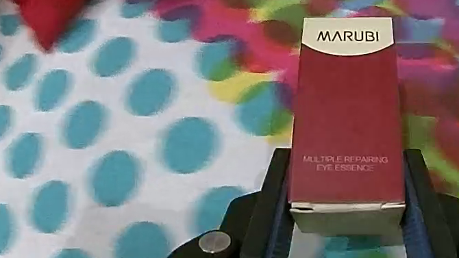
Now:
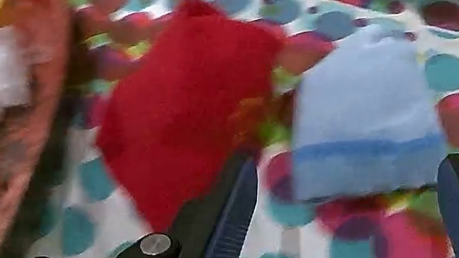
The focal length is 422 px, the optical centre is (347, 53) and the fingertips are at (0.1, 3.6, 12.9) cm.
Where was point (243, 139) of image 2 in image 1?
out of view
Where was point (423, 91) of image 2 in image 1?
out of view
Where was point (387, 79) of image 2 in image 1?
out of view
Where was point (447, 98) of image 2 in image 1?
out of view
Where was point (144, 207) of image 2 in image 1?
[35, 24]
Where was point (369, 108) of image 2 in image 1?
out of view
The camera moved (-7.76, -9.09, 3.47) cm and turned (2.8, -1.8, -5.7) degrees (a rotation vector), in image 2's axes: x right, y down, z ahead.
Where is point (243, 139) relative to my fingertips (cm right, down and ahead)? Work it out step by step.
In image 1: out of view, so can't triangulate
Estimated depth ~ 16.9 cm
Right of the camera ~ -4.3 cm
Down from the camera ~ 3.6 cm
Offset = (right, down, depth) - fingertips = (-4.3, 3.6, 16.9) - (0.1, 3.6, 12.9) = (-4.4, 0.0, 4.0) cm
Would closing now pinch that exact spot? no
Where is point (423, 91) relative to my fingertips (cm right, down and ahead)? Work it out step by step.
In image 1: out of view, so can't triangulate
Estimated depth ~ 17.3 cm
Right of the camera = (x - centre x) * depth / focal length = (423 - 347) * 17.3 / 422 = 3.1 cm
Down from the camera = (y - centre y) * depth / focal length = (91 - 53) * 17.3 / 422 = 1.6 cm
Offset = (right, down, depth) - fingertips = (3.1, 1.6, 17.3) - (0.1, 3.6, 12.9) = (3.0, -2.0, 4.4) cm
Would closing now pinch that exact spot? no
